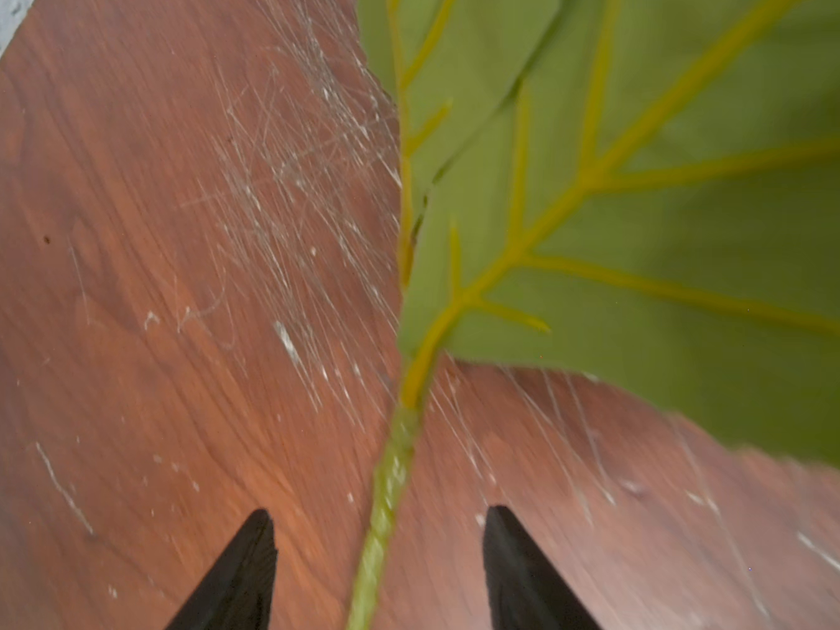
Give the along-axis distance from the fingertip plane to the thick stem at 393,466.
3.7 centimetres.
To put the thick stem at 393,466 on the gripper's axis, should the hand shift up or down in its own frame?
Down.
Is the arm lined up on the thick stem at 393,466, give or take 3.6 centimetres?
Yes.
